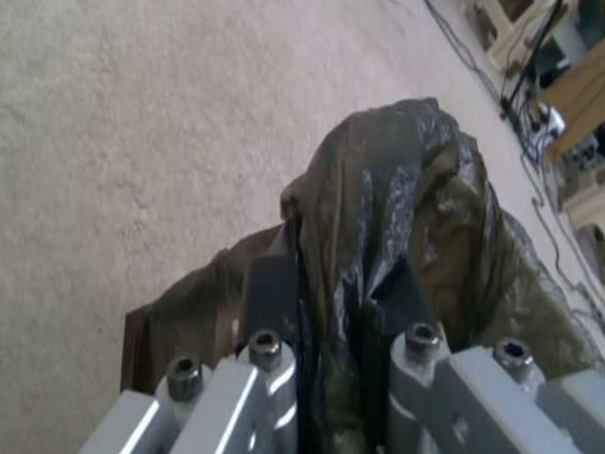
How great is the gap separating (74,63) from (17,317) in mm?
204

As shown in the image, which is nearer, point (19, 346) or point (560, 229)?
point (19, 346)

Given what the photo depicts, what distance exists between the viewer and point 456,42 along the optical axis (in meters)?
1.848

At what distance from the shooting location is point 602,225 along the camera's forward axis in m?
1.828

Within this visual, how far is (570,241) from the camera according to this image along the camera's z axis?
174.2cm

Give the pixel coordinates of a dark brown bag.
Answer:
(396, 205)

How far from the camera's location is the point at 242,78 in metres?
0.581

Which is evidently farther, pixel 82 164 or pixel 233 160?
pixel 233 160

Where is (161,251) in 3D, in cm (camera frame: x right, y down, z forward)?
(-12.8, 1.7, 37.4)

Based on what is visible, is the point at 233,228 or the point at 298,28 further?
the point at 298,28

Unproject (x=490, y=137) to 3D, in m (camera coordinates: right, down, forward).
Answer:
(0.681, -0.243, 1.552)

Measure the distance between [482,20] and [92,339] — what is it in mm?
2658

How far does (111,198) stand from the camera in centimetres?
36.0

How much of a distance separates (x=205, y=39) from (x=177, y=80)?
0.095 metres

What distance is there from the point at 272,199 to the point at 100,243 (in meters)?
0.226

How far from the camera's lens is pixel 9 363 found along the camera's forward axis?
259mm

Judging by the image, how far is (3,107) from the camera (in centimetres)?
32.5

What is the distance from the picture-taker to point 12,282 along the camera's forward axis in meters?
0.279
